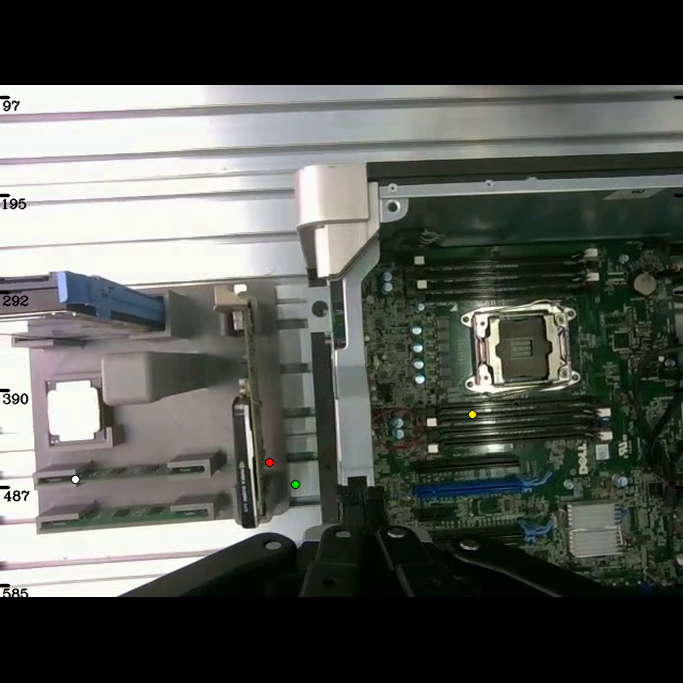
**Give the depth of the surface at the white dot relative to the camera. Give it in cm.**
34.3 centimeters

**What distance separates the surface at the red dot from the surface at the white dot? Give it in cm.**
15.9 centimeters

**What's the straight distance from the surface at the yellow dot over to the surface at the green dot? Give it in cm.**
16.8 centimeters

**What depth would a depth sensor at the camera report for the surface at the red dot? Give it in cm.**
36.9 centimeters

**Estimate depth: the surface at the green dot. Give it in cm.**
37.6 centimeters

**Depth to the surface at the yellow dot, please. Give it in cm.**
36.1 centimeters

